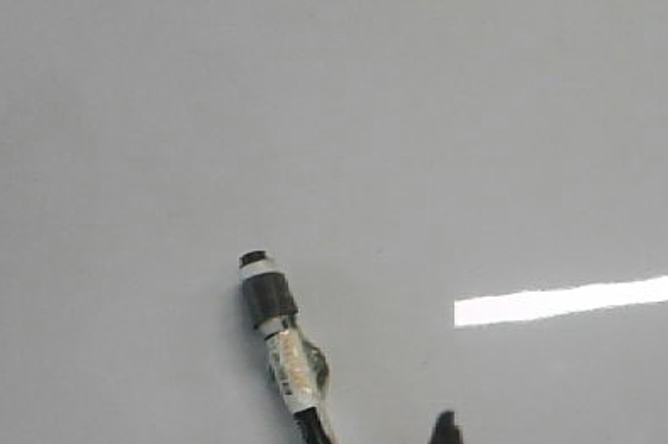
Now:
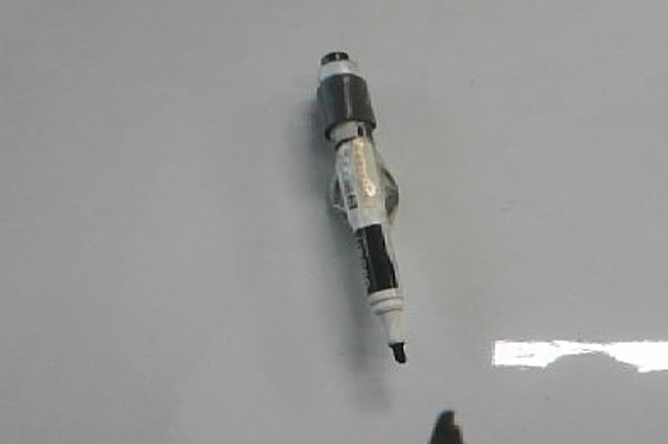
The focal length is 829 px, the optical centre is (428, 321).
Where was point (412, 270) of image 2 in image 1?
[348, 427]
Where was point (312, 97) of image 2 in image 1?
[238, 285]
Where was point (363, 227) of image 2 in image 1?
[300, 411]
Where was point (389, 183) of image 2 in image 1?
[317, 359]
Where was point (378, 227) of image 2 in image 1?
[313, 410]
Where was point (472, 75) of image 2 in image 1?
[378, 245]
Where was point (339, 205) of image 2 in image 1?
[276, 386]
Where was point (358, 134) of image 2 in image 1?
[283, 327]
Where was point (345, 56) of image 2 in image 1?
[262, 254]
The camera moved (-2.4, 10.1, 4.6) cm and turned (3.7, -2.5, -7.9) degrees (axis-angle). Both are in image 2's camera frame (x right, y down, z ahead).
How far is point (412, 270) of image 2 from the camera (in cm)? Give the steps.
Same point in image 1: (348, 427)
Lens distortion: small
With the camera's turn undone = (348, 427) rotated by (-3.7, 2.5, 7.9) degrees = (366, 472)
Shift in y = 472 - 270 = 202 px
Pixels from centre = 472 - 321 = 151 px
Depth = (focal length * move down - pixels from centre * move ahead) / shift = (829 * 10.1 - 151 * 4.6) / 202 = (8372.9 - 694.6) / 202 = 7678.3 / 202 = 38.0 cm
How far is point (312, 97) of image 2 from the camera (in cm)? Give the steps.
Same point in image 1: (238, 285)
Lens distortion: small
With the camera's turn undone = (238, 285) rotated by (-3.7, 2.5, 7.9) degrees = (279, 315)
Shift in y = 315 - 97 = 218 px
Pixels from centre = 315 - 321 = -6 px
Depth = (focal length * move down - pixels from centre * move ahead) / shift = (829 * 10.1 - (-6) * 4.6) / 218 = (8372.9 - (-27.6)) / 218 = 8400.5 / 218 = 38.5 cm
